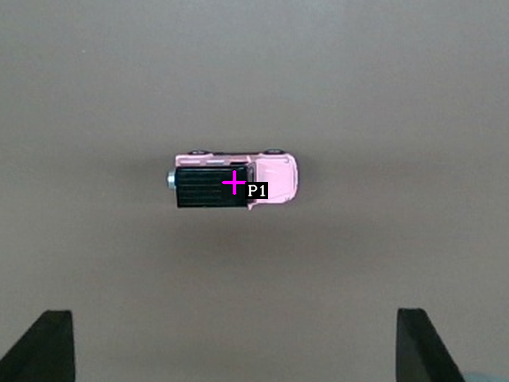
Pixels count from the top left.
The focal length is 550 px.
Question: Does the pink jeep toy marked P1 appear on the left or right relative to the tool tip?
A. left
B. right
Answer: A

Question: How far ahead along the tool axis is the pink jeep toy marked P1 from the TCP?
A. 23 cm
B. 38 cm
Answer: B

